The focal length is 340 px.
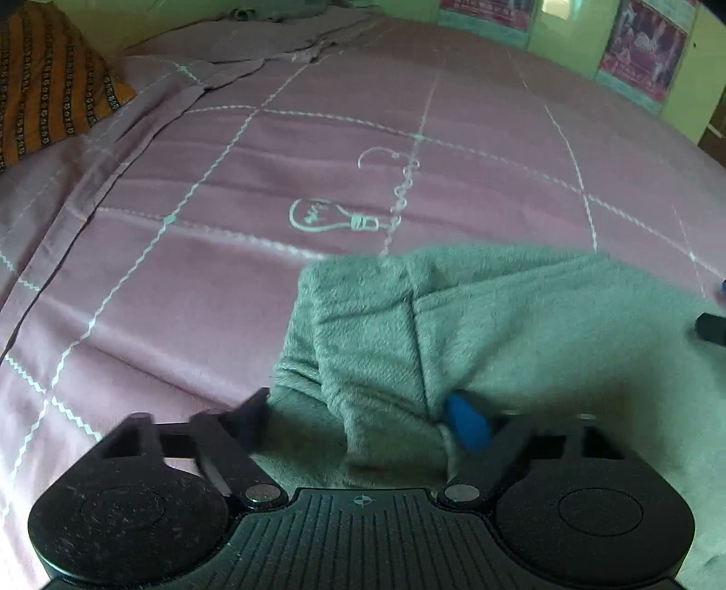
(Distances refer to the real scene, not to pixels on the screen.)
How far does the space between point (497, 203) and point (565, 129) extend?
0.803ft

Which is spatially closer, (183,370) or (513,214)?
(183,370)

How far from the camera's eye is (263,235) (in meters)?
0.19

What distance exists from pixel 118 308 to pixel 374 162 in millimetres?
197

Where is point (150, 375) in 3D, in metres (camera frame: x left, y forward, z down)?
(0.105, 0.140, 0.030)

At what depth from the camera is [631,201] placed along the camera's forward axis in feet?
0.82

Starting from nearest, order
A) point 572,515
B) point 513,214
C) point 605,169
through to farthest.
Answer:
point 572,515, point 513,214, point 605,169

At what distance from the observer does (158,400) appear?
131 mm

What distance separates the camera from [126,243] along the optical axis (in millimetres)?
182

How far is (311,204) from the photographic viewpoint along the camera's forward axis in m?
0.20

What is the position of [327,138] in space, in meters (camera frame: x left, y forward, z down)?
(0.030, 0.243, -0.141)

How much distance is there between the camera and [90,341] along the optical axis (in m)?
0.14

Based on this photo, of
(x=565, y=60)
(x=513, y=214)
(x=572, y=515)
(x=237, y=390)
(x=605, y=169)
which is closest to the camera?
(x=572, y=515)

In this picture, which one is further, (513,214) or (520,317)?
(513,214)

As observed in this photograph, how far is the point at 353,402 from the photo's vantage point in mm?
116

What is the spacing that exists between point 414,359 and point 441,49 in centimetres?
66.0

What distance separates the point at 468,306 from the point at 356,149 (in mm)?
161

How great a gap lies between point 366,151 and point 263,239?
11.1 cm

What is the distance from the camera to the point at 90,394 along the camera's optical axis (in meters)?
0.13

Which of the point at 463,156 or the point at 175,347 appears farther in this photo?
the point at 463,156

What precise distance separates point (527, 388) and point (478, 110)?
1.031 feet

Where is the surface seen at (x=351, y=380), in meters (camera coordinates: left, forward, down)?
(0.005, 0.123, 0.024)

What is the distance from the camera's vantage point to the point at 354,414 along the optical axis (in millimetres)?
115
